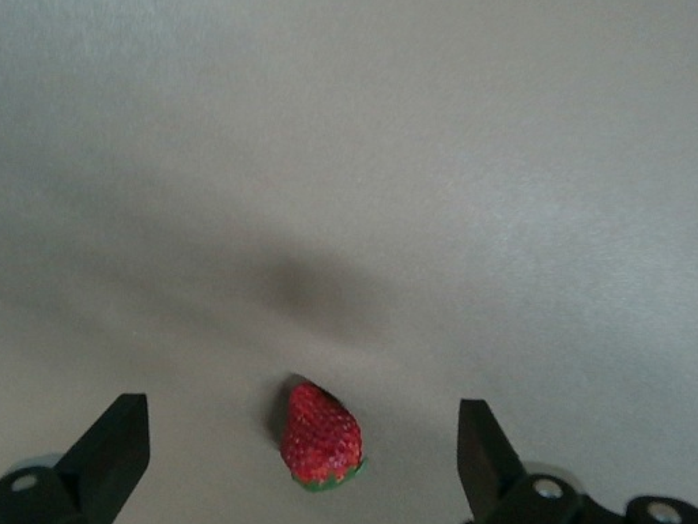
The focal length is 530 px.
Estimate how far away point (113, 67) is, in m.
0.187
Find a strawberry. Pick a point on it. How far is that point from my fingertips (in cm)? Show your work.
Where the fingertips would meet: pixel (304, 428), depth: about 16.4 cm
Strawberry: pixel (321, 437), depth: about 19.8 cm
Ahead = object depth - fingertip depth = 19.8 - 16.4 = 3.4 cm
Right of the fingertips: about 0.4 cm
Down from the fingertips: about 1.6 cm
Straight-line distance = sqrt(ahead^2 + right^2 + down^2) = sqrt(3.4^2 + 0.4^2 + 1.6^2) = 3.8 cm
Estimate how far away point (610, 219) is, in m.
0.204
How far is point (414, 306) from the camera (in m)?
0.206
